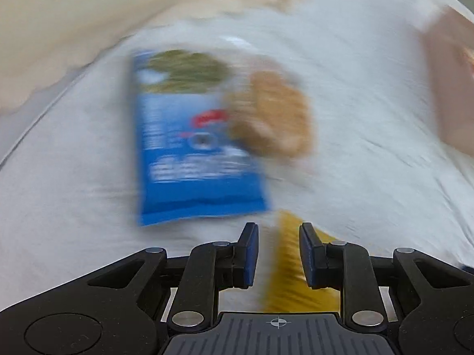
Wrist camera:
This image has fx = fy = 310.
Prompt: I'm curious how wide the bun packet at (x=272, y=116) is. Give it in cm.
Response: Looks like 6.2cm.

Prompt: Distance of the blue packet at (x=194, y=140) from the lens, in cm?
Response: Estimated at 19.7cm.

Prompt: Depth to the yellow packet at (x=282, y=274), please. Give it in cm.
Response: Maybe 19.3cm.

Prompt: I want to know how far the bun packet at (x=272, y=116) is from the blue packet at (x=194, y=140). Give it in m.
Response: Just about 0.057m.

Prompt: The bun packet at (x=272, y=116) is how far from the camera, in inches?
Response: That's 8.3in.

